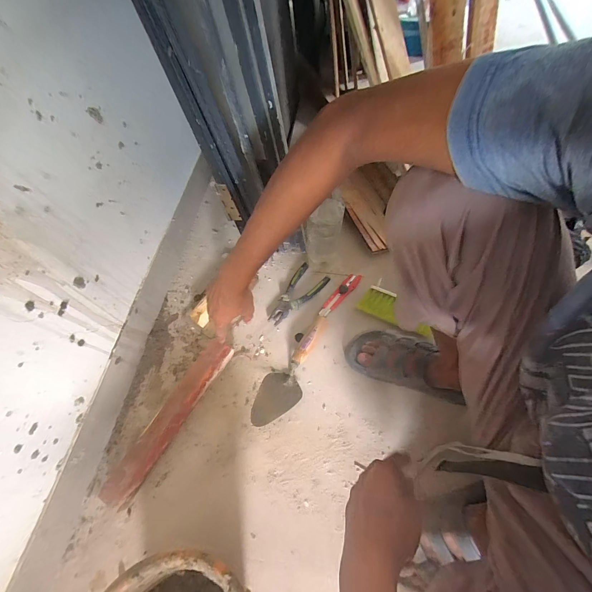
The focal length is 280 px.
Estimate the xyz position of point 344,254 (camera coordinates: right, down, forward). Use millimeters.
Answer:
(130, -111, 759)

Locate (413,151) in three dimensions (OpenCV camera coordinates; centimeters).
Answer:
(10.1, -12.5, 24.4)

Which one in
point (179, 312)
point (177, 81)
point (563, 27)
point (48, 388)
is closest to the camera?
point (177, 81)

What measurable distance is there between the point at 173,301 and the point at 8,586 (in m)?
0.531

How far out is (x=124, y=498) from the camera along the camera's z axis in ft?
1.706

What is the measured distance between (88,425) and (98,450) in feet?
0.213

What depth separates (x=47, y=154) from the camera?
399 mm

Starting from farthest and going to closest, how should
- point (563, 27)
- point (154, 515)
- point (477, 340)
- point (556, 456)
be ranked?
point (563, 27)
point (154, 515)
point (477, 340)
point (556, 456)

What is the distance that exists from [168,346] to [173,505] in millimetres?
320

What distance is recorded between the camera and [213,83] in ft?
1.325

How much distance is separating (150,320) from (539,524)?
0.746 metres

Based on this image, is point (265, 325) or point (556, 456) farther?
point (265, 325)

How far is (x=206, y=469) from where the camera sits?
565mm

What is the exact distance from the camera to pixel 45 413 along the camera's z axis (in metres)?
0.445

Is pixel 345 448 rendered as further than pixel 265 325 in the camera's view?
No

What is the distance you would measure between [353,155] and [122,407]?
677 mm

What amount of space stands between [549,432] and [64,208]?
0.671 meters

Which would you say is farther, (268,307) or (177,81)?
(268,307)

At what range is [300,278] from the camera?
29.12 inches

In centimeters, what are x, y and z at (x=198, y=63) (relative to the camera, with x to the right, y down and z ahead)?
(-12.8, -30.8, 37.2)

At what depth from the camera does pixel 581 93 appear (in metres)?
0.161

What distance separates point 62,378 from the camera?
0.468 metres

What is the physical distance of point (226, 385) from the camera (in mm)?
634
